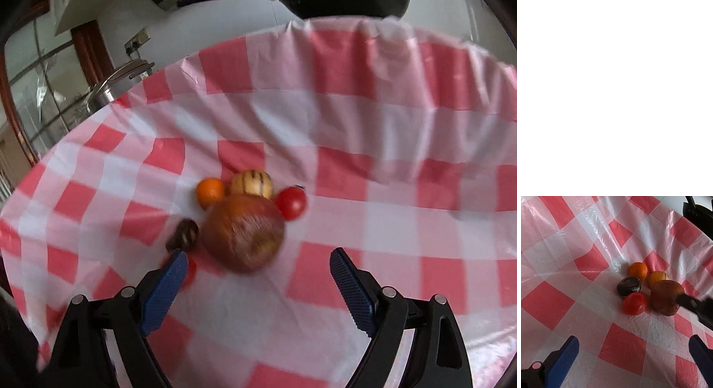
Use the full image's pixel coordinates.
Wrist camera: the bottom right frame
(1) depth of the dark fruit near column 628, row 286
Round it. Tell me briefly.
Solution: About 8in.
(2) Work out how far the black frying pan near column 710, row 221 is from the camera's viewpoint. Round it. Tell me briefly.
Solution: Around 15in.
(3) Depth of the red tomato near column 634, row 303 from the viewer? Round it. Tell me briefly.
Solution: Around 7in.
